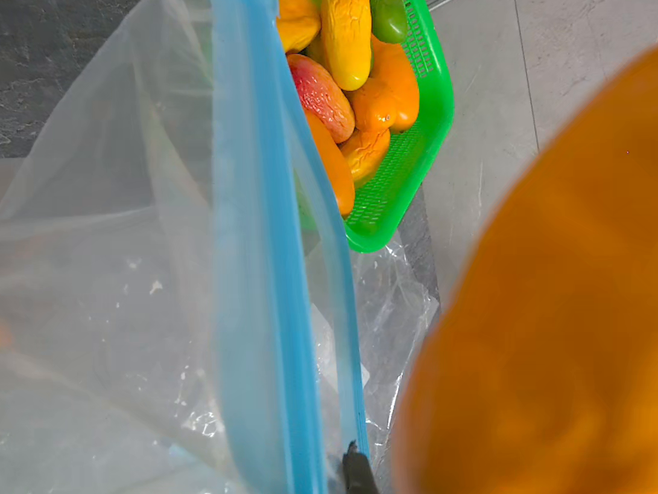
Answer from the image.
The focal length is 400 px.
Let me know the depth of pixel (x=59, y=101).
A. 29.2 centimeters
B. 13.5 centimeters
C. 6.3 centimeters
A.
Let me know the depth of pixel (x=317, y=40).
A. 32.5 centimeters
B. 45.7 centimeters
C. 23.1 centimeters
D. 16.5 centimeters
B.
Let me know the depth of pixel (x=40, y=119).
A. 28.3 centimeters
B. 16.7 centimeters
A.
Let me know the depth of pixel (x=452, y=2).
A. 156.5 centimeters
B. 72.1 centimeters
B.
